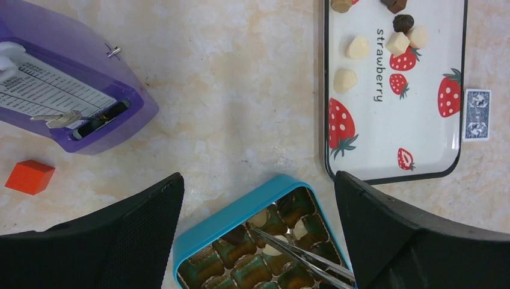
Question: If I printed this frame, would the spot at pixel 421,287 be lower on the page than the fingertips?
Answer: Yes.

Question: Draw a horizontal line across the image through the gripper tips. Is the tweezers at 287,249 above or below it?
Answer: Below.

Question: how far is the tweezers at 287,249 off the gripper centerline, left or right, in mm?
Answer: Right: 36 mm.

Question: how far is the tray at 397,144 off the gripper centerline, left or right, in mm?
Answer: Right: 221 mm.

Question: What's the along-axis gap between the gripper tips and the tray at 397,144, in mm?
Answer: Roughly 186 mm.

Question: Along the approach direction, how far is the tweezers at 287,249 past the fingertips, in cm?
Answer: Roughly 3.0 cm.

